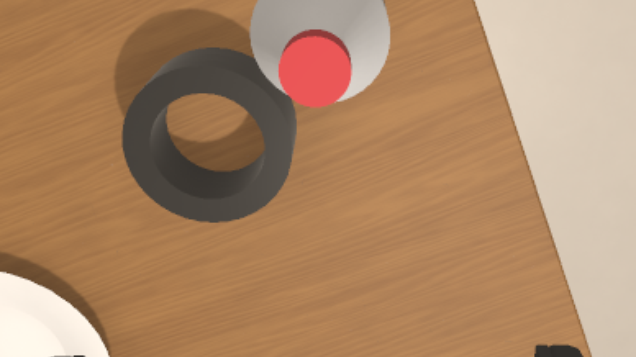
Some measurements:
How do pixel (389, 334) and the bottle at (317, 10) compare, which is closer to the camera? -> The bottle at (317, 10)
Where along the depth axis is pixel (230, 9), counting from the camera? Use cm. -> 50.1 cm
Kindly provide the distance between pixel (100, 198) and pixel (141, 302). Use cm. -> 9.5 cm
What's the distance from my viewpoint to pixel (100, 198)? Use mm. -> 564 mm
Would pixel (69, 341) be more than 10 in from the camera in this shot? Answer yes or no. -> Yes
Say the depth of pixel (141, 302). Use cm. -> 60.1 cm
